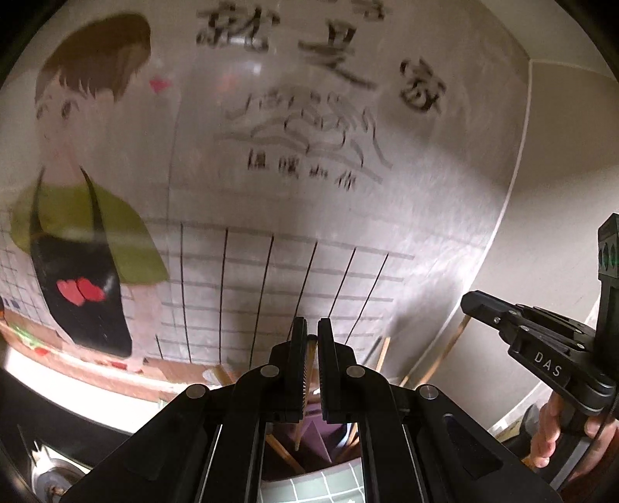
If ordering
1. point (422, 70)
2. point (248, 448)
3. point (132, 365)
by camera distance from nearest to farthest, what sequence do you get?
point (248, 448), point (422, 70), point (132, 365)

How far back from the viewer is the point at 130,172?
14.6 cm

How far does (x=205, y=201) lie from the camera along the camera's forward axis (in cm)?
17.7

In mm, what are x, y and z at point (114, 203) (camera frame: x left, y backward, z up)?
(173, -153, 51)

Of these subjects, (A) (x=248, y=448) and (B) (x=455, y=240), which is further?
(B) (x=455, y=240)

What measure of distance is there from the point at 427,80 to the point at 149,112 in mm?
246

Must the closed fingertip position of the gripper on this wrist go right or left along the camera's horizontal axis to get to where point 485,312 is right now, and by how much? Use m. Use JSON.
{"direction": "right", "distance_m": 0.126}

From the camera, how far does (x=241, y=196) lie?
0.183 metres

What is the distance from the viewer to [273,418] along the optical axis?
63mm

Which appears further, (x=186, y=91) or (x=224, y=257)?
(x=224, y=257)

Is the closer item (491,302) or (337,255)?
(491,302)

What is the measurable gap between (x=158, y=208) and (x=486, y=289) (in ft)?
1.370

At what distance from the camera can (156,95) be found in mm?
122

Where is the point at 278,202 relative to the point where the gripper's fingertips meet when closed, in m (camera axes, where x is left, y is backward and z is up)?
(0.026, -0.062, 0.084)

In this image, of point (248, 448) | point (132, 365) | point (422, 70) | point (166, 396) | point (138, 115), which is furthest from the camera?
point (166, 396)

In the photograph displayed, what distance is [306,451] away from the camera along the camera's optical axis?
23.6 cm

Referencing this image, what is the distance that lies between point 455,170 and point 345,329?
0.760 feet

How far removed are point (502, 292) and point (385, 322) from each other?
0.597ft

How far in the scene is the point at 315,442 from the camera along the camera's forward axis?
24.2cm

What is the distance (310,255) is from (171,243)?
0.131 metres

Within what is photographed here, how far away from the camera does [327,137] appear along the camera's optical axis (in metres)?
0.174

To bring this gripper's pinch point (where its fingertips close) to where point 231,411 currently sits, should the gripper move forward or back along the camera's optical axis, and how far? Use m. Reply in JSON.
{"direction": "back", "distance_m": 0.075}

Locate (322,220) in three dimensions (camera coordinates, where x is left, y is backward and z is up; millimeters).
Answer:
(-10, -210, 37)

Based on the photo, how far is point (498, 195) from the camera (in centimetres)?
24.4

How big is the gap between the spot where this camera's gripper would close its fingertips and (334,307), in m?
0.140

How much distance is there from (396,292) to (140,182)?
29.7 cm

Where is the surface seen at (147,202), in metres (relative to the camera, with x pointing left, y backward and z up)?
(0.138, -0.163, 0.049)
